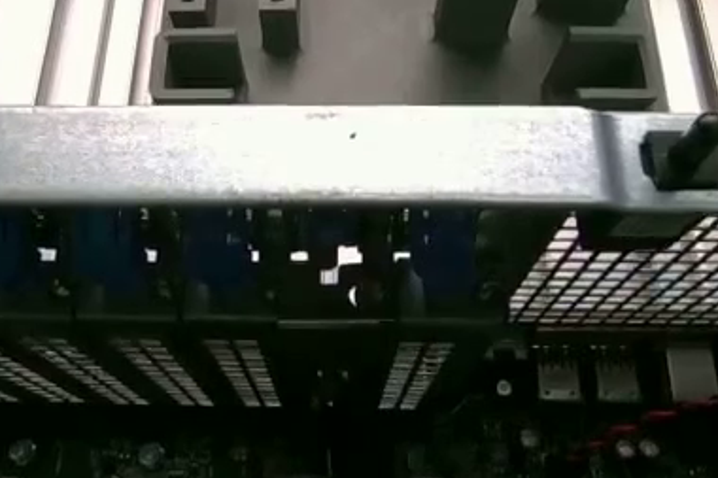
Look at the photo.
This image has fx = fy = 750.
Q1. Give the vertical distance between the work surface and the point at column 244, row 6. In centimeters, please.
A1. 0.0

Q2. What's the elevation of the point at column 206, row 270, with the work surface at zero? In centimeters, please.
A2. 13.4

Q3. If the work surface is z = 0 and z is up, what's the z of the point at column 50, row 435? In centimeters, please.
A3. 1.7

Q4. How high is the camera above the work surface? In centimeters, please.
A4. 26.2

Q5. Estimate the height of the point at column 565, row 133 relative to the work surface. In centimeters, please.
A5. 16.8

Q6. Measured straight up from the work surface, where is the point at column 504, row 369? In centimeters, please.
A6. 2.8

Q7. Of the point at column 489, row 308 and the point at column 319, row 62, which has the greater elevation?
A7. point at column 489, row 308

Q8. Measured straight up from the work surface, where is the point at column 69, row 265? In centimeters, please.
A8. 13.2

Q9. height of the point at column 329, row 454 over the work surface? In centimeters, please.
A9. 1.7

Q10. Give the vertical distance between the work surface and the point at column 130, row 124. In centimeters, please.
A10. 16.8

